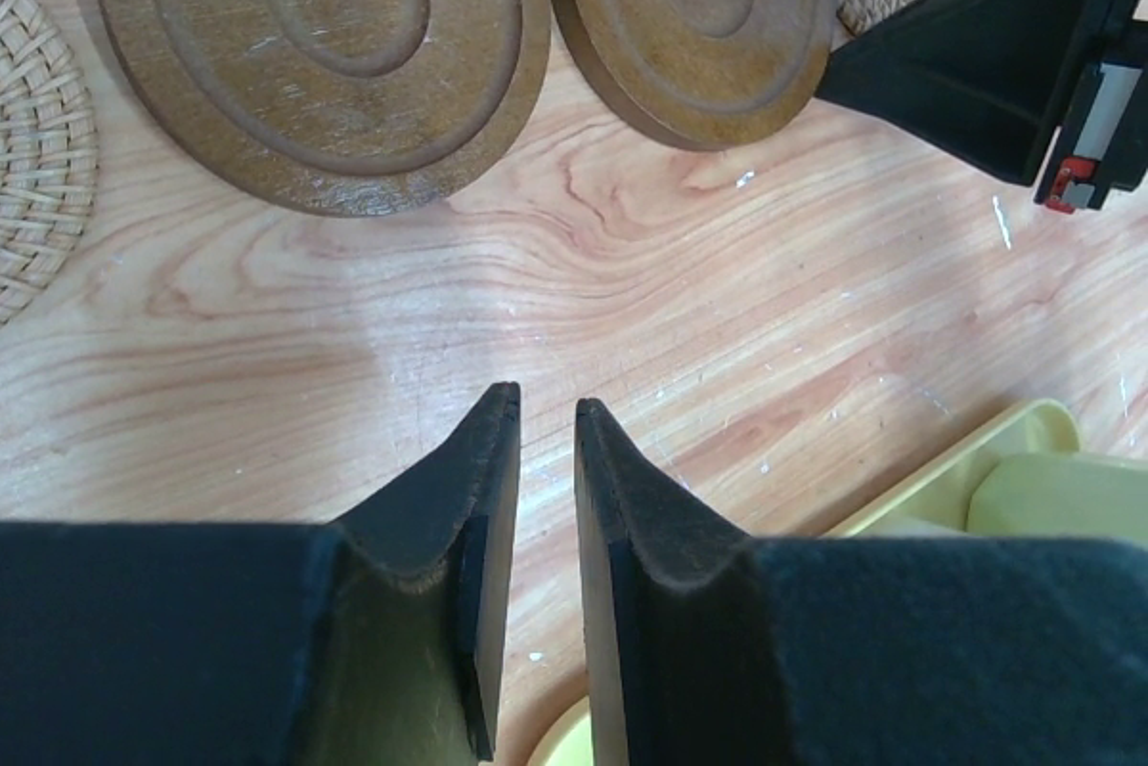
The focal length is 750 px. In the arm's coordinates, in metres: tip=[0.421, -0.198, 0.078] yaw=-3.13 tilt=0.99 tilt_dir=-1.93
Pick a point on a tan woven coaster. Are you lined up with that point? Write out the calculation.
Tan woven coaster: at (10, 144)
Going straight down, the gripper lands at: (435, 382)
Gap right in the image ≈ -0.096 m
Gap up in the image ≈ 0.050 m
Image right, in the arm's axes = (cos(yaw), sin(yaw)) = (cos(-3.13), sin(-3.13)) = (-1.000, -0.012)
Image up, in the arm's axes = (-sin(yaw), cos(yaw)) = (0.012, -1.000)
Move = gap right * image right + gap up * image up = -0.096 * (-1.000, -0.012) + 0.050 * (0.012, -1.000) = (0.097, -0.049) m
New position = tip + move = (0.421, -0.198) + (0.097, -0.049) = (0.518, -0.247) m
Length of the move = sqrt(0.097^2 + (-0.049)^2) = 0.109 m
Lined up (within 0.02 m)? 0.109 >= 0.02, so no
